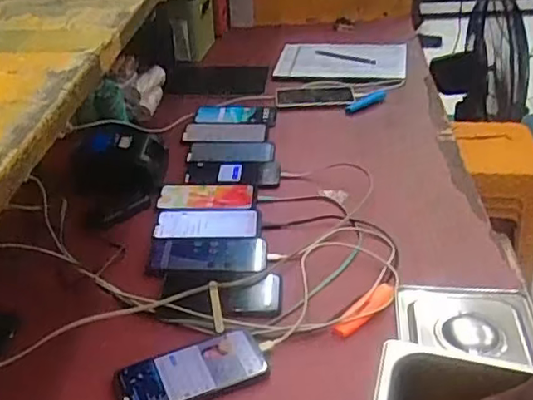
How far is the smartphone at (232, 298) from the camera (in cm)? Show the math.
Edge pixels: (161, 295), (281, 295)
True span parallel to the image plane ≈ 16.1 cm
Apparent span = 281 - 161 = 120 px
Focal length ≈ 610 px
Distance = focal length × true span / apparent span = 610 × 16.1 / 120 = 81.8 cm
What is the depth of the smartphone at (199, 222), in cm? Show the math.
Edge pixels: (154, 225), (260, 223)
True span parallel to the image plane ≈ 16.6 cm
Apparent span = √((260 - 154)² + (225 - 223)²) = 106 px
Distance = focal length × true span / apparent span = 610 × 16.6 / 106 = 95.5 cm
